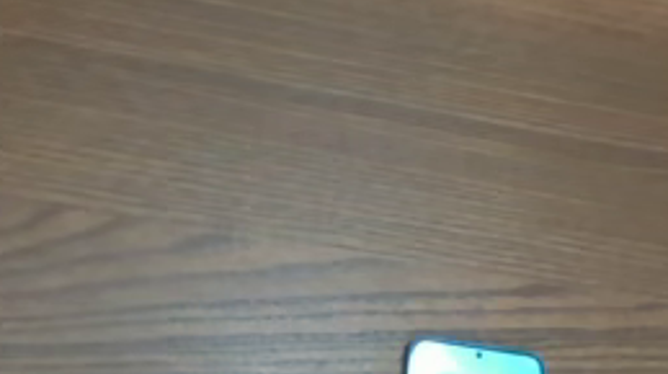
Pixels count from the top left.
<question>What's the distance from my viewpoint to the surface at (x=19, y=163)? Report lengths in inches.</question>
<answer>16.6 in.</answer>
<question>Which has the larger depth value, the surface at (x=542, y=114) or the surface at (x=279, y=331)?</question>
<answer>The surface at (x=542, y=114).</answer>
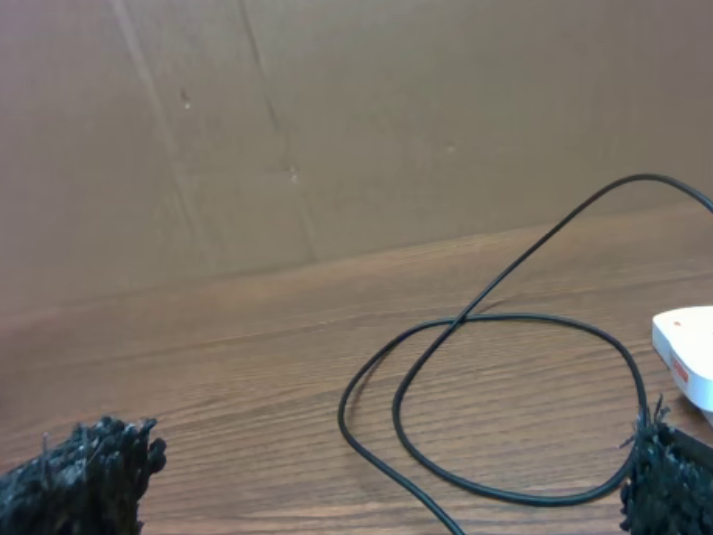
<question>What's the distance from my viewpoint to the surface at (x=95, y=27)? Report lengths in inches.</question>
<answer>23.0 in.</answer>
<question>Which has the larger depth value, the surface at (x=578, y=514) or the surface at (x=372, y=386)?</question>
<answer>The surface at (x=372, y=386).</answer>
